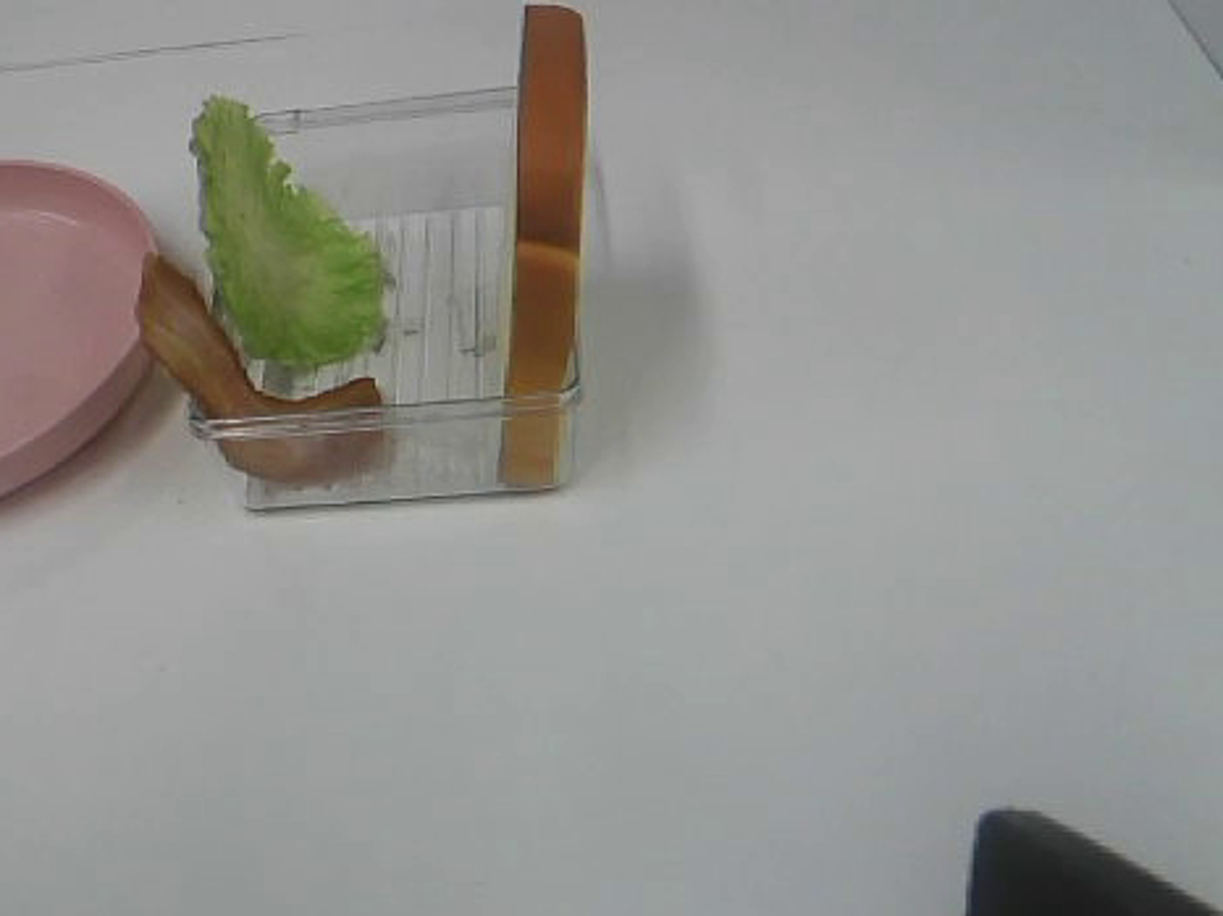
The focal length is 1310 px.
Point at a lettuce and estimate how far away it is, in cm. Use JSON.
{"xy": [282, 250], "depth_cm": 53.4}
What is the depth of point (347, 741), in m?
0.40
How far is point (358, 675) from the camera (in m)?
0.42
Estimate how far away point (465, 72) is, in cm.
63.4
